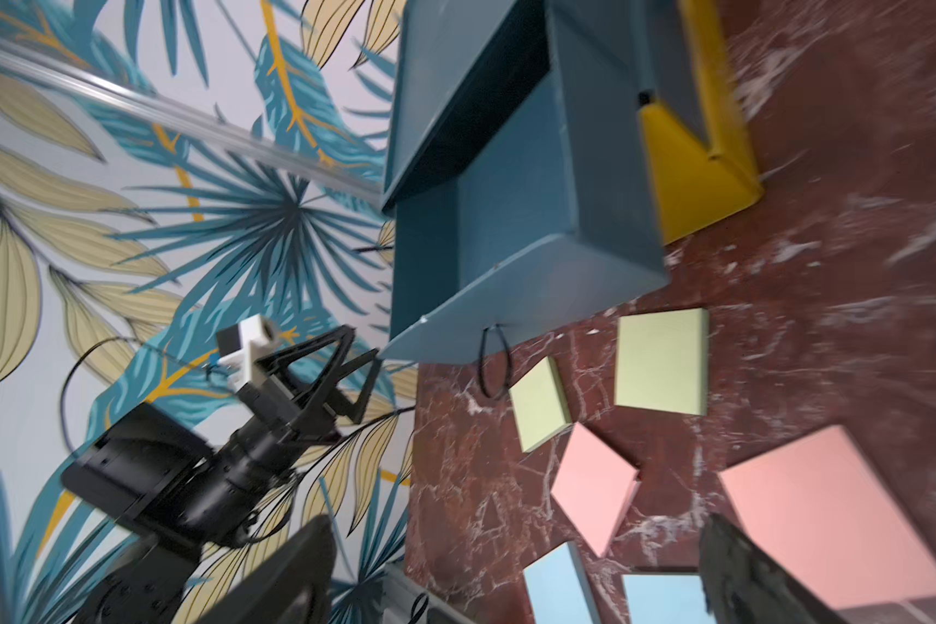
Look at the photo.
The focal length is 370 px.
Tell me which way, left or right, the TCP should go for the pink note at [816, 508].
right
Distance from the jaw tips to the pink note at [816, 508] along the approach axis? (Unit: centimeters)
about 8.5 cm
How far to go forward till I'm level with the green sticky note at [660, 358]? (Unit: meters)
about 0.205 m
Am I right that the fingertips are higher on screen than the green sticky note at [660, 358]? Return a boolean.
false
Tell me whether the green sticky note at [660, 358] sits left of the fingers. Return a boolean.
false
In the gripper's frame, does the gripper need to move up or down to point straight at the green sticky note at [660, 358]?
down
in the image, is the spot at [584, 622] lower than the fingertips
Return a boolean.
true
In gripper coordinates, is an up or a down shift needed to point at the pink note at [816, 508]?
down
